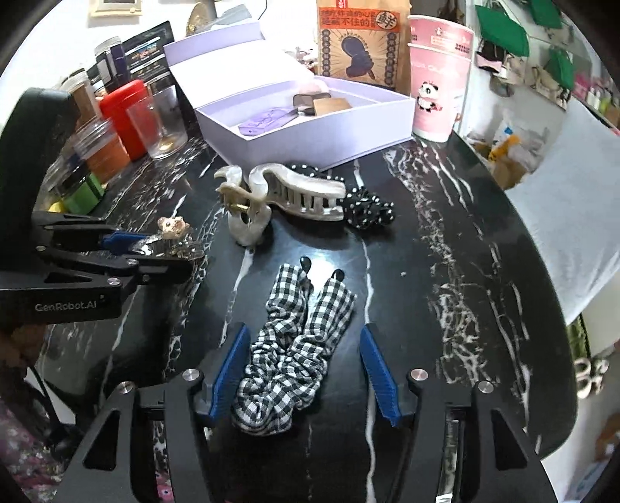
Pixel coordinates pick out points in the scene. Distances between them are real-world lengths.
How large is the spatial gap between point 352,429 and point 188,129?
516 mm

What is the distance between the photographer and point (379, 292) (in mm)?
142

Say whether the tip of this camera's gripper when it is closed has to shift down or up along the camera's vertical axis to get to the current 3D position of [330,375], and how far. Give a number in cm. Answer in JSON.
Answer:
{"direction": "down", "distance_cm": 2.3}

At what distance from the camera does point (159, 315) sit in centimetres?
14.6

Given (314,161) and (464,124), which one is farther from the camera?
(464,124)

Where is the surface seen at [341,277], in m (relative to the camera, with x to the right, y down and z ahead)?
(0.023, 0.008, 0.151)

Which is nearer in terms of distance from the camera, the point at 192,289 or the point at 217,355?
the point at 217,355

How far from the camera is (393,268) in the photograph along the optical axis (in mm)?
151

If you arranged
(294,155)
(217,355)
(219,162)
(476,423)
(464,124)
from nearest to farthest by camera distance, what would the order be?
(476,423)
(217,355)
(294,155)
(219,162)
(464,124)

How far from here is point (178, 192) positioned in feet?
0.771

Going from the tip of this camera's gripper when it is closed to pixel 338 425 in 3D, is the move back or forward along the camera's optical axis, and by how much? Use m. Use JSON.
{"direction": "back", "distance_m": 0.030}

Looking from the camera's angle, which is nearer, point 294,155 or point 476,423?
point 476,423

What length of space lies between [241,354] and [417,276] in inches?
4.61

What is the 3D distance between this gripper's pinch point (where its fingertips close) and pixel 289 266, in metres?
0.037

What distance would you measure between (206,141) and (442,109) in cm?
33.7

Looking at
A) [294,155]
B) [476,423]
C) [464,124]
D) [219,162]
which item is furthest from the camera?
[464,124]

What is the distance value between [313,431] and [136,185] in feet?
1.182

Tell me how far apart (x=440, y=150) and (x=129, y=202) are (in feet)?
1.343

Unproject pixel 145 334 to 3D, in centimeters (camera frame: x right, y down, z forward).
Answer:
(-11.3, 5.0, 13.7)

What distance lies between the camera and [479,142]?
143.1 cm

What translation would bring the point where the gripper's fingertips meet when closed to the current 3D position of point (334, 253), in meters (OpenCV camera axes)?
(0.019, -0.044, 0.034)

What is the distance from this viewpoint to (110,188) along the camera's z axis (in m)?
0.289

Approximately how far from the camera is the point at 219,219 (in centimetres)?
19.6

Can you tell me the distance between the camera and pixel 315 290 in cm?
14.8

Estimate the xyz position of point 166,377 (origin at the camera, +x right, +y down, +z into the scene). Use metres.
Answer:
(-0.087, 0.071, 0.119)

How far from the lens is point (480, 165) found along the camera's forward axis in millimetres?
226

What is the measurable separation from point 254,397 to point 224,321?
0.197 feet
